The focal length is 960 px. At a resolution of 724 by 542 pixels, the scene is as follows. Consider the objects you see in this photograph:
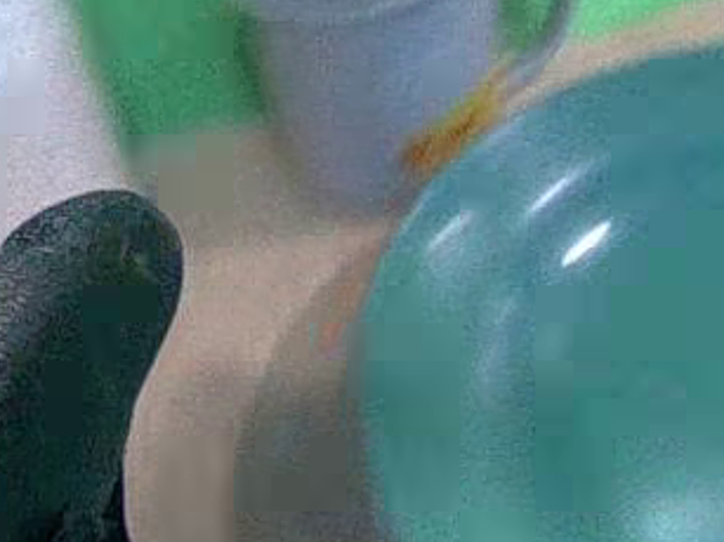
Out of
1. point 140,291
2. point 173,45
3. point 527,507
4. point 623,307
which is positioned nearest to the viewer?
point 140,291

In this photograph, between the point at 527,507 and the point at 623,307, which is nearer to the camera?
the point at 527,507

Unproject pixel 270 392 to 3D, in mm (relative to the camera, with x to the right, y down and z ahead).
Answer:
(-25, 33, 270)

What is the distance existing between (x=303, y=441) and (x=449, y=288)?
56mm

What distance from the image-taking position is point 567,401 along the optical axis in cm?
24.7

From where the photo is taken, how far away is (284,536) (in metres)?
0.234

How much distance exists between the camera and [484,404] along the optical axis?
244 millimetres

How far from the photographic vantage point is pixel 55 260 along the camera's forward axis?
8.2 centimetres

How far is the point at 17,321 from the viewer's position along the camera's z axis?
74 millimetres

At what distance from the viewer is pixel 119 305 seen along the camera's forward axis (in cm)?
8.7

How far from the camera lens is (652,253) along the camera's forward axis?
0.279m

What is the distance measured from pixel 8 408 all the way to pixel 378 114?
228 mm

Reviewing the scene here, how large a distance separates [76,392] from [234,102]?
0.304m

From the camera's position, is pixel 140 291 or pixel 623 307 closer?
pixel 140 291

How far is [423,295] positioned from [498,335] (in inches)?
0.91

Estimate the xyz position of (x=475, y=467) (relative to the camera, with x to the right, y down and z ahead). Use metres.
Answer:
(0.026, 0.045, 0.228)

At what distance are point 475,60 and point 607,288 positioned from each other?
8.1cm

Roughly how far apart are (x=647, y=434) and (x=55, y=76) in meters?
0.185

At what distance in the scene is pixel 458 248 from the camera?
0.886 feet

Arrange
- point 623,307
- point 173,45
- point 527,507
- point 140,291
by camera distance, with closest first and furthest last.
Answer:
point 140,291 → point 527,507 → point 623,307 → point 173,45

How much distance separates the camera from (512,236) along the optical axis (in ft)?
0.911

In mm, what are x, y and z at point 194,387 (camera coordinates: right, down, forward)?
(-47, 32, 278)
